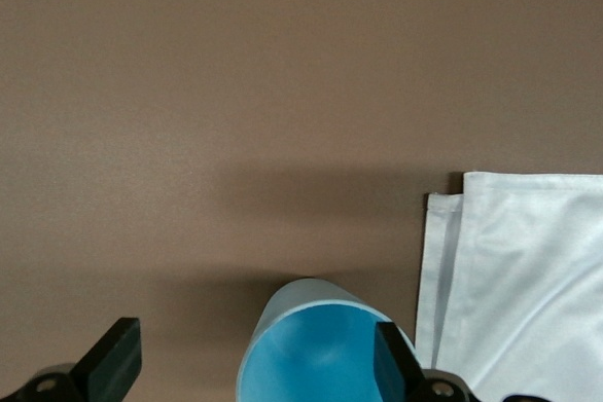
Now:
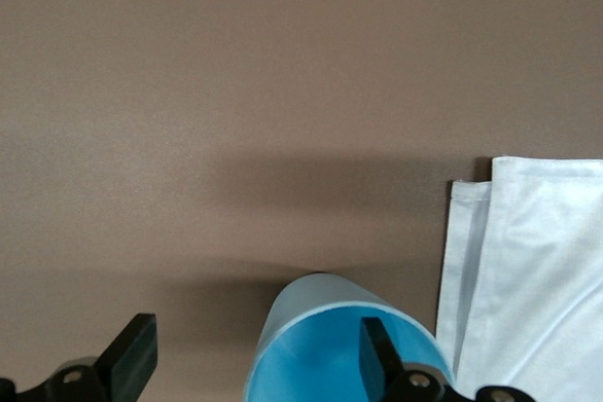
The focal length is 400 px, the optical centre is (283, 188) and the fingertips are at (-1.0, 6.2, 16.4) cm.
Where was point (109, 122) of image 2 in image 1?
[117, 142]
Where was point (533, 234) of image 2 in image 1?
[502, 242]
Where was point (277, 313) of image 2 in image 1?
[268, 311]
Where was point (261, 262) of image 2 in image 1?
[255, 268]
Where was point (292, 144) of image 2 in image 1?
[283, 161]
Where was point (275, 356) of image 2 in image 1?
[267, 351]
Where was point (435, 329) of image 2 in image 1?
[415, 329]
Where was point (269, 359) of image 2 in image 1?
[260, 354]
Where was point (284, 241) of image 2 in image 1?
[276, 248]
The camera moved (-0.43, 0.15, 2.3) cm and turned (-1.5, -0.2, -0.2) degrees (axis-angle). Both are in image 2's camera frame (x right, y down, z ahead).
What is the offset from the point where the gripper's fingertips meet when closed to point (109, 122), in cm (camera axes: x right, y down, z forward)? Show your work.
In image 1: (117, 142)
Lens distortion: small
With the camera's turn undone = (117, 142) rotated by (1.5, 0.2, 0.2) degrees = (118, 131)
Disparity in x = 118 - 109 = 9 px, too small to triangulate
Depth by eye ≈ 21.4 cm
Right of the camera = (x - centre x) * depth / focal length = (109 - 283) * 21.4 / 400 = -9.3 cm
Down from the camera = (y - centre y) * depth / focal length = (122 - 188) * 21.4 / 400 = -3.5 cm
From the fingertips = (right, down, depth) - fingertips = (-9.3, -3.5, 21.4) - (-1.0, 6.2, 16.4) = (-8.3, -9.7, 5.0) cm
Between the fingers? no
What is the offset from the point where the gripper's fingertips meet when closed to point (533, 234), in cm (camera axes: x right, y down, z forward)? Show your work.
In image 1: (502, 242)
Lens distortion: small
With the camera's turn undone = (502, 242) rotated by (1.5, 0.2, 0.2) degrees = (503, 232)
Disparity in x = 503 - 533 = -30 px
Pixels from centre = 503 - 283 = 220 px
Depth = (focal length * move right - pixels from centre * move ahead) / disparity = (400 * (-0.43) - 220 * 2.3) / (-30) = (-172 - 506) / (-30) = -678 / (-30) = 22.6 cm
Right of the camera ≈ 14.3 cm
Down from the camera ≈ 2.7 cm
From the fingertips = (right, down, depth) - fingertips = (14.3, 2.7, 22.6) - (-1.0, 6.2, 16.4) = (15.3, -3.5, 6.2) cm
Between the fingers? no
